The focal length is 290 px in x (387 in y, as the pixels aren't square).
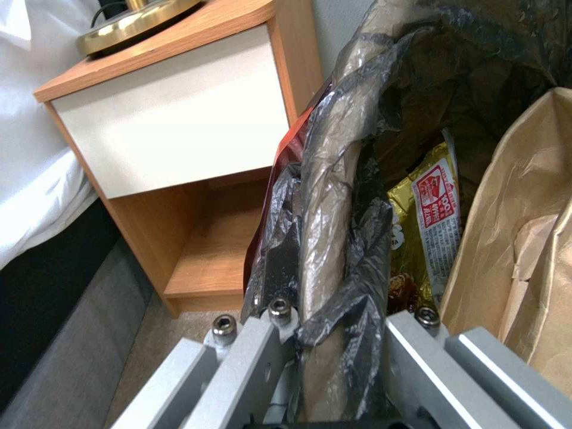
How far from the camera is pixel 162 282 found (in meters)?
0.620

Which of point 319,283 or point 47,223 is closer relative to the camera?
point 319,283

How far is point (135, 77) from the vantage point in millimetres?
365

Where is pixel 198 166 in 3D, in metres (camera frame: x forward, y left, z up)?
(0.446, 0.130, 0.058)

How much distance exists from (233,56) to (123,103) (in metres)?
0.170

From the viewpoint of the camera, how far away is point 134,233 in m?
0.556

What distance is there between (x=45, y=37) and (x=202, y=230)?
394 millimetres

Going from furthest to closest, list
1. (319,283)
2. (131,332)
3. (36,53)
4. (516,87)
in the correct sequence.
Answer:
(131,332) → (36,53) → (516,87) → (319,283)

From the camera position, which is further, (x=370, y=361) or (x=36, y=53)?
(x=36, y=53)

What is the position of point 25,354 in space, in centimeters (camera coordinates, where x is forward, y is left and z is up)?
(42.5, 37.3, -14.8)

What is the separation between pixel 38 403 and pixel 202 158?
0.357 m

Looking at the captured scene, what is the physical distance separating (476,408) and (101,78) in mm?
440

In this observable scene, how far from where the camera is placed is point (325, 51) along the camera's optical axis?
61.6 centimetres

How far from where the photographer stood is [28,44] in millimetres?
385

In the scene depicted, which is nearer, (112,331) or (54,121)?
(54,121)

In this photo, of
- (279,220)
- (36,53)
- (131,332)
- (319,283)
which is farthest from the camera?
(131,332)

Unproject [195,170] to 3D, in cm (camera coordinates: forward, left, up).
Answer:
(45.1, 13.6, 5.4)

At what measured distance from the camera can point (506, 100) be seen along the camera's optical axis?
0.174 meters

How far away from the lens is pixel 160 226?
0.621 m

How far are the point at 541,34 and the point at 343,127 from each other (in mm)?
121

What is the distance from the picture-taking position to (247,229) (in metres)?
0.677

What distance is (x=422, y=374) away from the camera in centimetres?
7.8

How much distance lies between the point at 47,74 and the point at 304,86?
361mm
